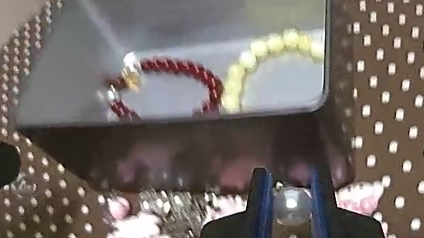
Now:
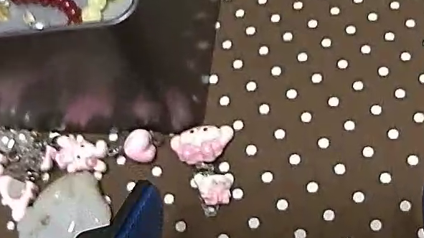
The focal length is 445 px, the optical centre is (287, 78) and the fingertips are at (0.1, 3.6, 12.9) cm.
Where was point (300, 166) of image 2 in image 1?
out of view
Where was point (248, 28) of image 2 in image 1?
[383, 94]
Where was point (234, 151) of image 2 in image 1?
[386, 204]
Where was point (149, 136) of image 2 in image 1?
[308, 195]
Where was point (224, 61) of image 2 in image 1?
[366, 125]
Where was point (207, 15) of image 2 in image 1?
[347, 84]
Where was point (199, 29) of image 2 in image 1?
[343, 98]
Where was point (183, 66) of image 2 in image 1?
[341, 133]
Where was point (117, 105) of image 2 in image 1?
[274, 169]
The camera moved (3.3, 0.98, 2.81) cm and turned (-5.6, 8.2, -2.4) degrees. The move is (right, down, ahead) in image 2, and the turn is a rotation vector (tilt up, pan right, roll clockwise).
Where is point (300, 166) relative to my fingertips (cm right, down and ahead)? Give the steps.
Same point in image 1: out of view, so can't triangulate
Depth by eye ≈ 15.8 cm
Right of the camera = (x - centre x) × depth / focal length = (300 - 287) × 15.8 / 445 = 0.5 cm
Down from the camera = (y - centre y) × depth / focal length = (166 - 78) × 15.8 / 445 = 3.1 cm
Offset = (right, down, depth) - fingertips = (0.5, 3.1, 15.8) - (0.1, 3.6, 12.9) = (0.4, -0.5, 2.9) cm
If I closed now, would that point be between the fingertips? no
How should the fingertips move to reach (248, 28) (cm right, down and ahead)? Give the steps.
Same point in image 1: (383, 94)
Lens distortion: small
With the camera's turn undone = (383, 94) rotated by (5.6, -8.2, 2.4) degrees = (318, 53)
Parallax in x = 318 - 248 = 70 px
Pixels from centre = 318 - 287 = 31 px
Depth = (focal length × move right - pixels from centre × move ahead) / parallax = (445 × 3.3 - 31 × 2.81) / 70 = (1468.5 - 87.11) / 70 = 1381.39 / 70 = 19.7 cm
Right of the camera = (x - centre x) × depth / focal length = (248 - 287) × 19.7 / 445 = -1.7 cm
Down from the camera = (y - centre y) × depth / focal length = (28 - 78) × 19.7 / 445 = -2.2 cm
Offset = (right, down, depth) - fingertips = (-1.7, -2.2, 19.7) - (0.1, 3.6, 12.9) = (-1.8, -5.8, 6.8) cm
If I closed now, would that point be between the fingertips? no
